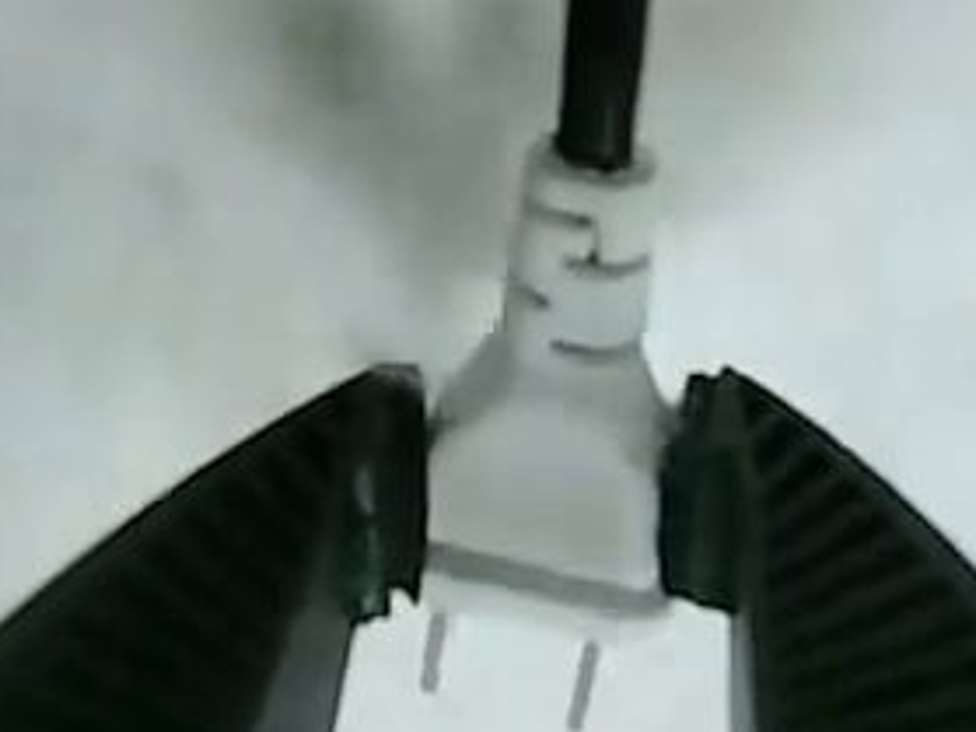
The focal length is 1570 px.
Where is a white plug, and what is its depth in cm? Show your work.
Location: (550, 432)
Edge pixels: (434, 431), (665, 436)
Apparent size = √((665 − 434)² + (436 − 431)²) = 231 px
Physical size ≈ 1.8 cm
Depth = focal length × physical size / apparent size = 1570 × 1.8 / 231 = 12.2 cm
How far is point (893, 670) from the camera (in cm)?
9.6
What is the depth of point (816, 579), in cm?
10.5
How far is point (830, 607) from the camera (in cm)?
10.2
